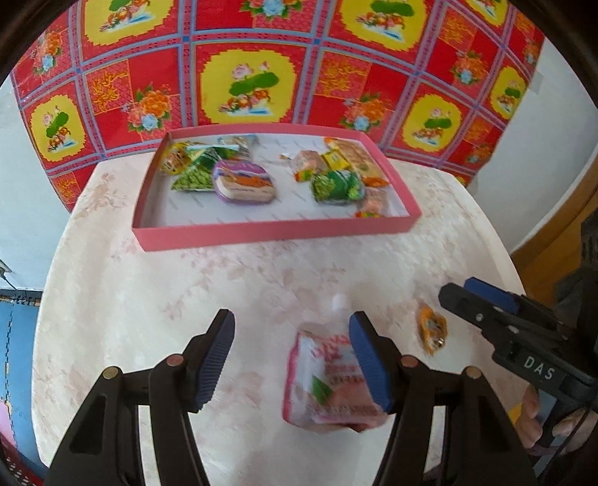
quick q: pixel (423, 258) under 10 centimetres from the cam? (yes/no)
no
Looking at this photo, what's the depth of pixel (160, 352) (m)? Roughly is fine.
It's 0.13 metres away.
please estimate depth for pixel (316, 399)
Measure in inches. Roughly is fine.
That's 4 inches.
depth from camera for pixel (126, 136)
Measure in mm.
I'd estimate 233 millimetres.
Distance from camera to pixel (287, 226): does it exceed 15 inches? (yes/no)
no
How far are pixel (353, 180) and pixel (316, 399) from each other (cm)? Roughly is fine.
Somewhere around 20 centimetres.
